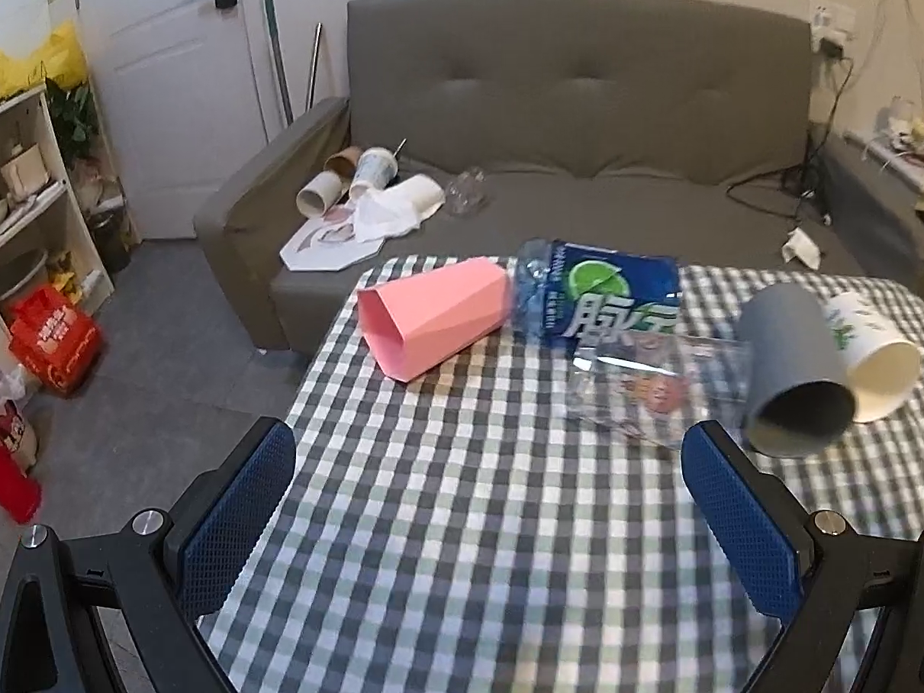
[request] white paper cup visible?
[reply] yes
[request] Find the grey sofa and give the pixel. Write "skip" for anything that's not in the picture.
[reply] (567, 133)
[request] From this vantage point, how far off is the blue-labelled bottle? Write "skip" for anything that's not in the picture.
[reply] about 282 mm
